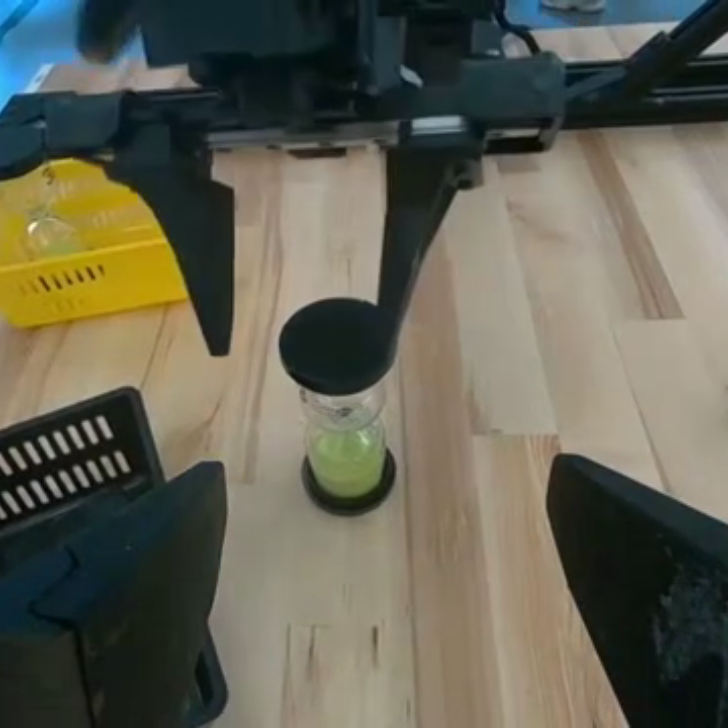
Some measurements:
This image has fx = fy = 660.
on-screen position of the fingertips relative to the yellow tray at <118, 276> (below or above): below
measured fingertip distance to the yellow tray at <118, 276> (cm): 33
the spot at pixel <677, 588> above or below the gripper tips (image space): below
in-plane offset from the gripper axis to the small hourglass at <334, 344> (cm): left: 1; down: 2
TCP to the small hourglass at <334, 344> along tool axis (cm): 14
